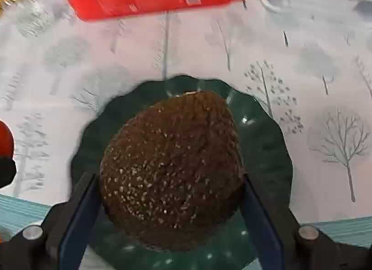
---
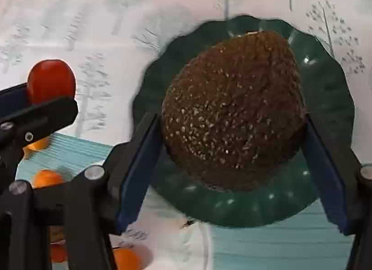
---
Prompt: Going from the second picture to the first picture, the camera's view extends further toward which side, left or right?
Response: right

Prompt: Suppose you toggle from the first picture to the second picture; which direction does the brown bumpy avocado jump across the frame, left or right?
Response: right

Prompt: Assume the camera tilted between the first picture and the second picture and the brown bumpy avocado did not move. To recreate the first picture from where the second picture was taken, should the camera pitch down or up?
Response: up

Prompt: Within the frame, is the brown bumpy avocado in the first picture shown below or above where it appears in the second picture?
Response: below

